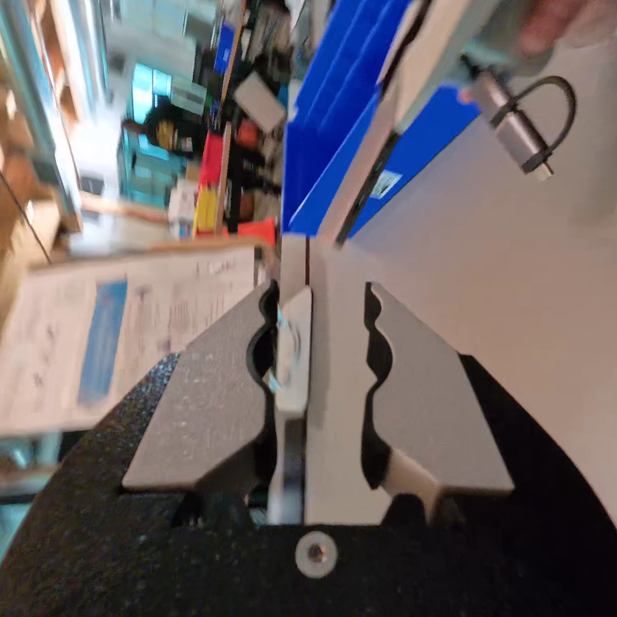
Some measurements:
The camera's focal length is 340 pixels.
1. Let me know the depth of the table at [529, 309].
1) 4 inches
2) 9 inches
2) 9 inches
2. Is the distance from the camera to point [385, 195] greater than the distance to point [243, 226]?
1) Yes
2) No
2) No
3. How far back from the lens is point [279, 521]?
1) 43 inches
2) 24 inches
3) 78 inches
2) 24 inches
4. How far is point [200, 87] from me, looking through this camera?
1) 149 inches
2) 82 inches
1) 149 inches
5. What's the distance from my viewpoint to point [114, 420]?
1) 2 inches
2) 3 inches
2) 3 inches
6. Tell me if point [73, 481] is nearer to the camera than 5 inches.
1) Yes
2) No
1) Yes
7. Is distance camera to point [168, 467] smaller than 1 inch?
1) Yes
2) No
2) No
